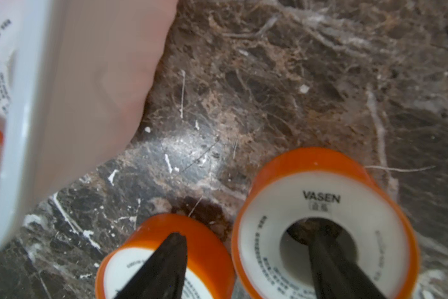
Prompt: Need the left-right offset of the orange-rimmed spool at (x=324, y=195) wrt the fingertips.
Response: right 1.1 inches

